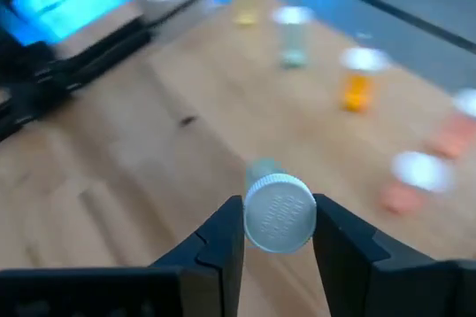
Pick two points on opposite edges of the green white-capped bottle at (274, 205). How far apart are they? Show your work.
True span ≈ 2.4 cm
Edge pixels: (244, 205), (316, 205)
Span in pixels = 316 - 244 = 72 px
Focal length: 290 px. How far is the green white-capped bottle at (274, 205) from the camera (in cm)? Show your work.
Distance from the camera = focal length · true span / span in pixels = 290 · 2.4 / 72 = 9.7 cm
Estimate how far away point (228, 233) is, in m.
0.074
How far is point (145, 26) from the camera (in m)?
0.621
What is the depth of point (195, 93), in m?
0.333
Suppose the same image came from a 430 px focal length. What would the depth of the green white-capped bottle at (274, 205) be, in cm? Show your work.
Distance from the camera = focal length · true span / span in pixels = 430 · 2.4 / 72 = 14.3 cm
